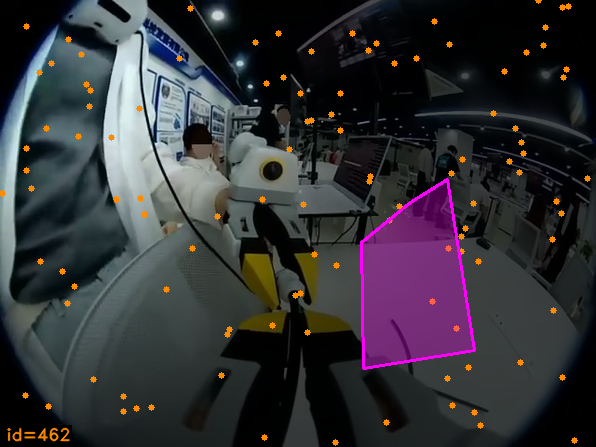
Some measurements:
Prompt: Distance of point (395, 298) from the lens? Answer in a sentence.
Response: Seen from the camera, point (395, 298) lies at a depth of 42.3 cm.

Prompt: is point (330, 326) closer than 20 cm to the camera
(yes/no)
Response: yes

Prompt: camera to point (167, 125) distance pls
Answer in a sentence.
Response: Seen from the camera, point (167, 125) lies at a depth of 150.1 cm.

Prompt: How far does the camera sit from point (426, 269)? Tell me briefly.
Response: The camera is separated from point (426, 269) by 53.2 cm.

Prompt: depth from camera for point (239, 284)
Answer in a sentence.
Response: As far as I can tell, point (239, 284) is 34.2 cm from the camera.

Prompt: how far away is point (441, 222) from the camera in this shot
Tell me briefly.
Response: The camera sees point (441, 222) at a depth of 284.5 cm.

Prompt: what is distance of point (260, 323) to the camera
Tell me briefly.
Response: In camera coordinates, point (260, 323) has a depth of 8.9 cm.

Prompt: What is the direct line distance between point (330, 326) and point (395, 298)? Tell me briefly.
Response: The 3D distance between point (330, 326) and point (395, 298) comes to 42.7 cm.

